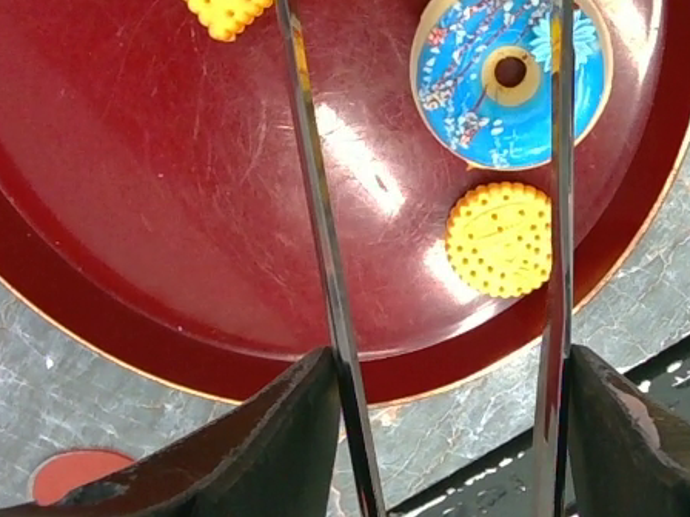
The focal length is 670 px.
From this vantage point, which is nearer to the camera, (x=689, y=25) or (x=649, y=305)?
(x=689, y=25)

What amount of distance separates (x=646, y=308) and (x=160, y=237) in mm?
209

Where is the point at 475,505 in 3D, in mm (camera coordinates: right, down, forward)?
(65, 124, 323)

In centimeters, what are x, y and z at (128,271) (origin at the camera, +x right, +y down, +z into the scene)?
(-9.1, 0.6, 30.7)

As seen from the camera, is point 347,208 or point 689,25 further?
point 347,208

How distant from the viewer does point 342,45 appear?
252 mm

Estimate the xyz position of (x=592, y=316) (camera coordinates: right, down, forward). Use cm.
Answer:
(10.7, 2.5, 27.3)

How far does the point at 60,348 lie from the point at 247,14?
0.601ft

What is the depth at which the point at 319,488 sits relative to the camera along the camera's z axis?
0.122 metres

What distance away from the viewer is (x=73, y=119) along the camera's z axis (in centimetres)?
28.6

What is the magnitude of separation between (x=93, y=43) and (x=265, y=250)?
0.330 ft

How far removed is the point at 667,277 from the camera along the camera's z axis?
26.1 centimetres

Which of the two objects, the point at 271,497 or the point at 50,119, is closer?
the point at 271,497

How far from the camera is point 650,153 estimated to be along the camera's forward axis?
232mm

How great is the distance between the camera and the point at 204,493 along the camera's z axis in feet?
0.246

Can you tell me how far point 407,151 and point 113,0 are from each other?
4.77 inches

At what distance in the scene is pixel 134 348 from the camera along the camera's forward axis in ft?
0.990

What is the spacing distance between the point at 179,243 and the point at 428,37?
0.465ft

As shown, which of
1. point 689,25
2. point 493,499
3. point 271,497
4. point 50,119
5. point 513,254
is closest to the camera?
point 271,497

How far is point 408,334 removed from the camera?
0.954ft

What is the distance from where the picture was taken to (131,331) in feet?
1.006

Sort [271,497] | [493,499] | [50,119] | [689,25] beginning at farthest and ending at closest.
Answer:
[493,499]
[50,119]
[689,25]
[271,497]

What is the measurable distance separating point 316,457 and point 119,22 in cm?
20.7
